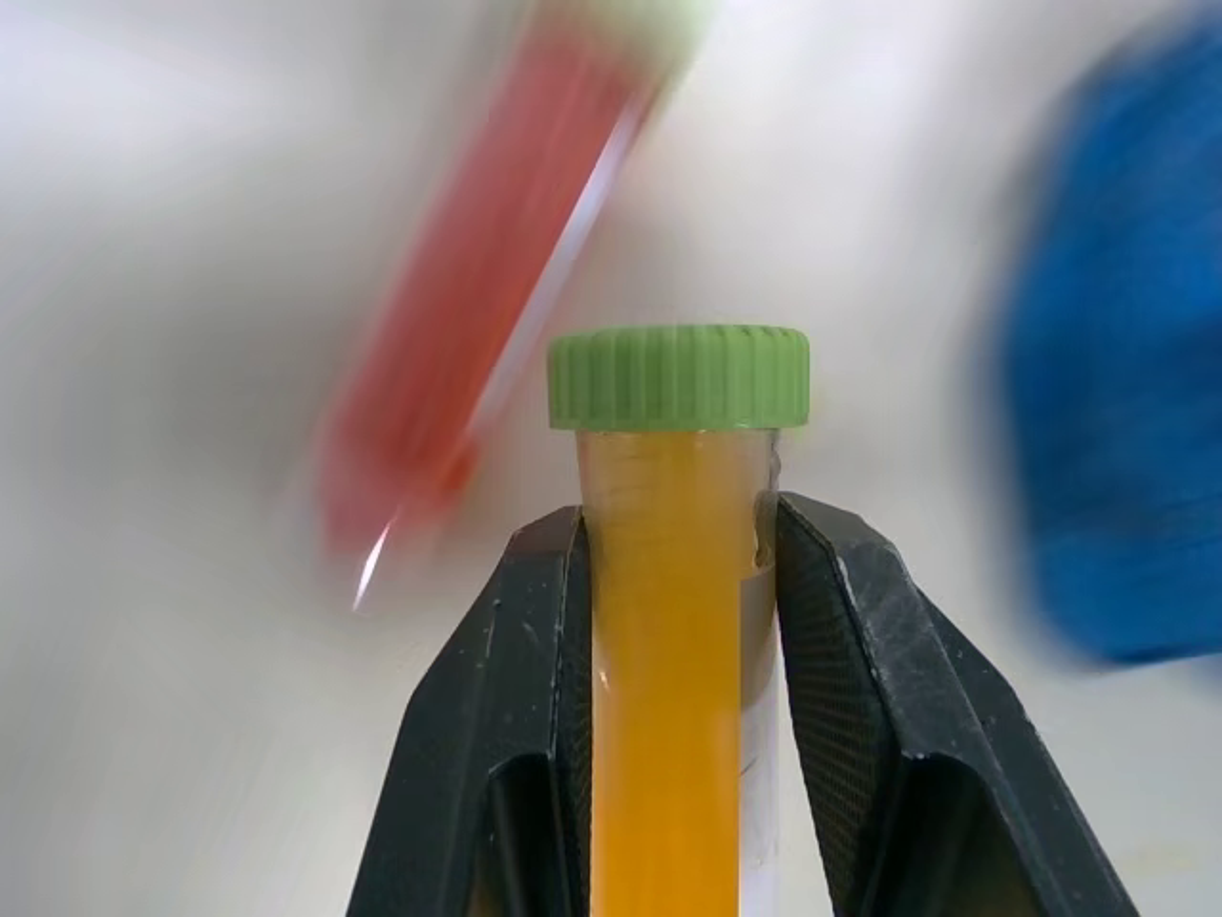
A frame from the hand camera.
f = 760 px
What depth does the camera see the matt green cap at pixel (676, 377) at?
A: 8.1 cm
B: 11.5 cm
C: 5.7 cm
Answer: A
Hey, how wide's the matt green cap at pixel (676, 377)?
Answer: 1.1 cm.
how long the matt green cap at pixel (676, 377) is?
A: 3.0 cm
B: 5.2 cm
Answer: A
